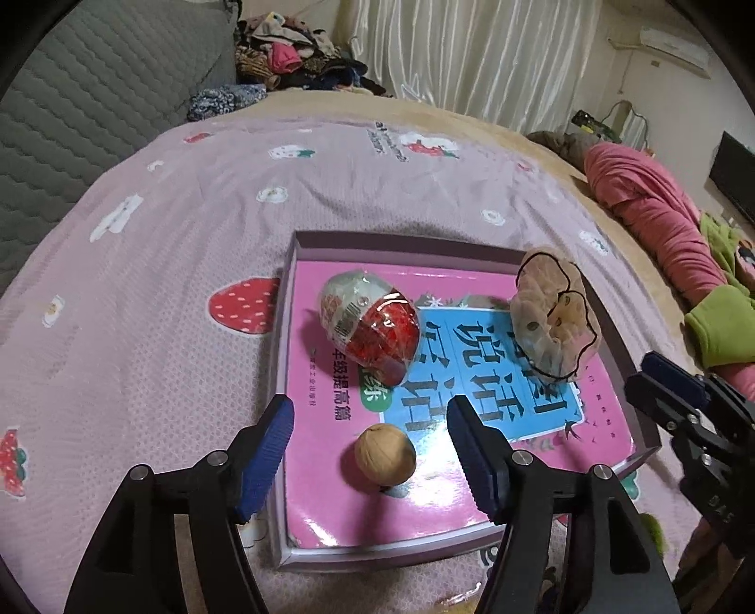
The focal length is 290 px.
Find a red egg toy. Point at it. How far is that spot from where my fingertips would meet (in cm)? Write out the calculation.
Where the fingertips would meet: pixel (372, 399), depth ≈ 13.1 cm
Red egg toy: pixel (368, 318), depth ≈ 15.8 cm
Forward = object depth - fingertip depth = 15.8 - 13.1 = 2.7 cm
Right of the fingertips ≈ -0.2 cm
Down from the fingertips ≈ -3.8 cm
Straight-line distance = √(forward² + right² + down²) = √(2.7² + (-0.2)² + (-3.8)²) = 4.7 cm
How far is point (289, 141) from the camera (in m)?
0.411
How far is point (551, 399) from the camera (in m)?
0.194
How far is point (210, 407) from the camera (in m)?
0.152
